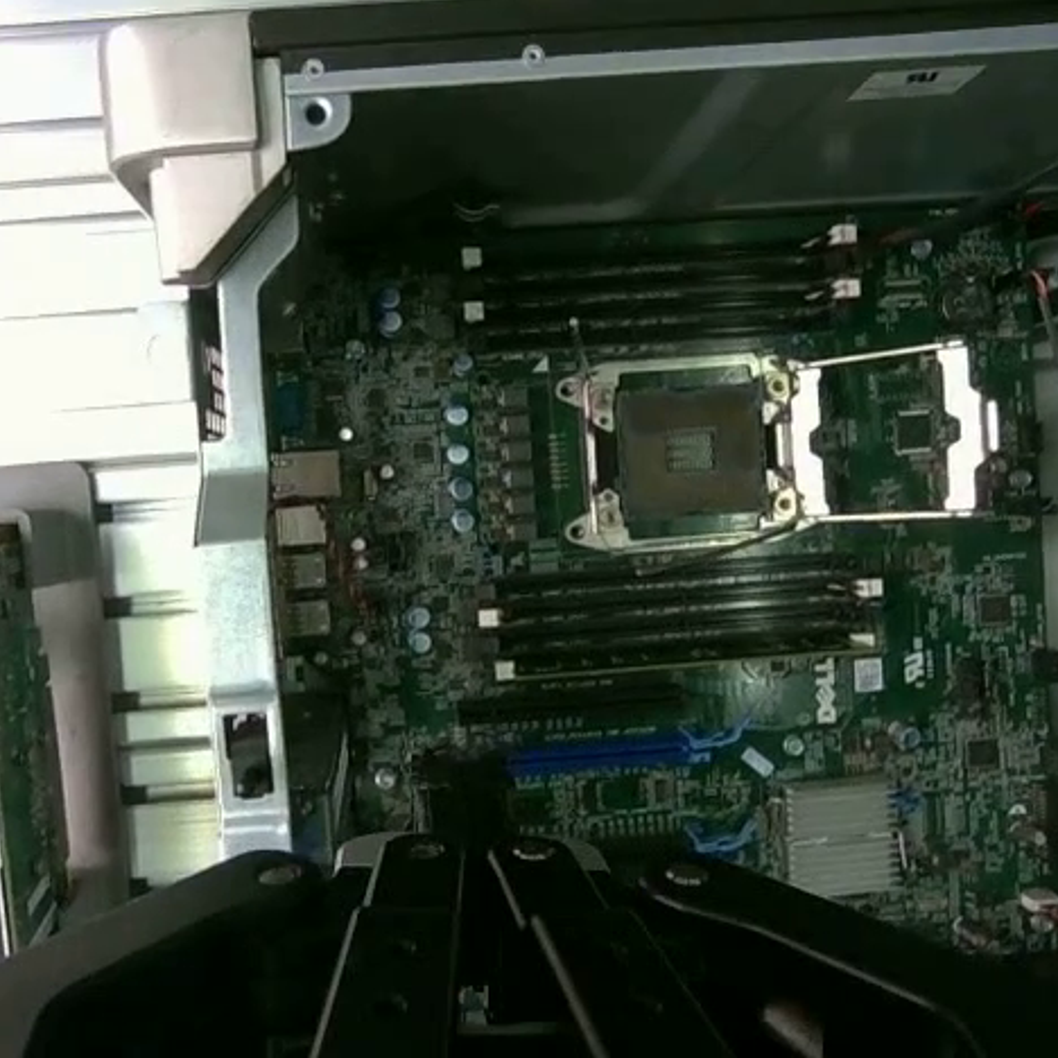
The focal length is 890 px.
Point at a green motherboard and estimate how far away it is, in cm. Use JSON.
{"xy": [554, 561], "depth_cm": 35.4}
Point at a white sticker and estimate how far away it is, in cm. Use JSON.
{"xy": [925, 80], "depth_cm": 24.2}
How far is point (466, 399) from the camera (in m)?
0.351
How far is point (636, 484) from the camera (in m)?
0.352
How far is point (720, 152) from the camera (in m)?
0.288
